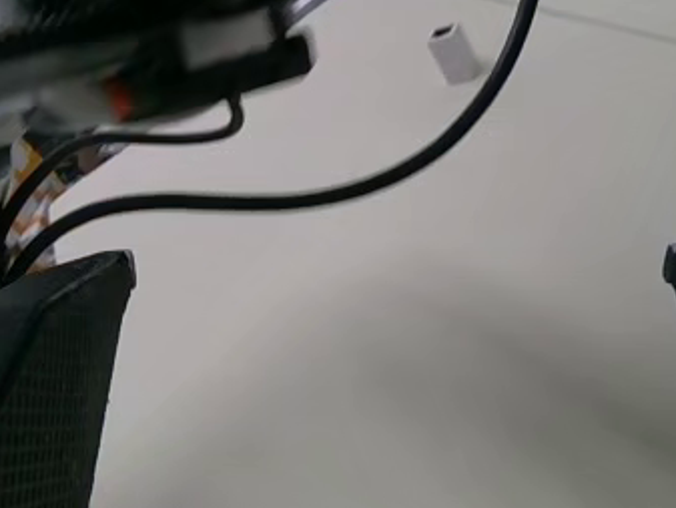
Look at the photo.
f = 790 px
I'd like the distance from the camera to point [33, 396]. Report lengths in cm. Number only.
7.0
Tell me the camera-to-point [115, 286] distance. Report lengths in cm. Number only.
9.5
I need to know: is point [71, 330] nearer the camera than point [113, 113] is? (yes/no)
yes
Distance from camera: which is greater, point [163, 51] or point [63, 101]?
point [63, 101]
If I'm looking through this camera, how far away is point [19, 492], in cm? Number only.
6.7
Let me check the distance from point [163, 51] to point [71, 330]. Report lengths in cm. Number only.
6.1
